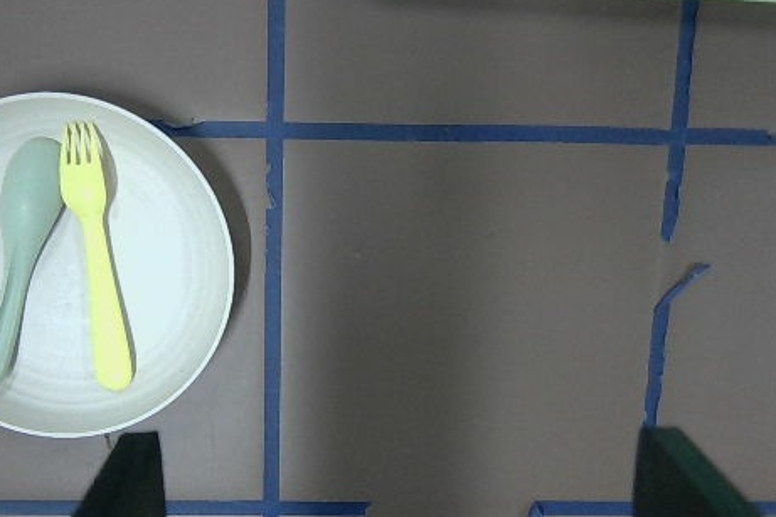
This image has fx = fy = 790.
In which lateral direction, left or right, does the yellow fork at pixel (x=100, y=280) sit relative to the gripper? left
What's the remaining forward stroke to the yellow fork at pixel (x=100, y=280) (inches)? 11.7 inches
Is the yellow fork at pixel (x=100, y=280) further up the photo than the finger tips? yes
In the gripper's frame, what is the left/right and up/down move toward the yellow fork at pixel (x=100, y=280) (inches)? 6.2 inches to the left, 1.4 inches down
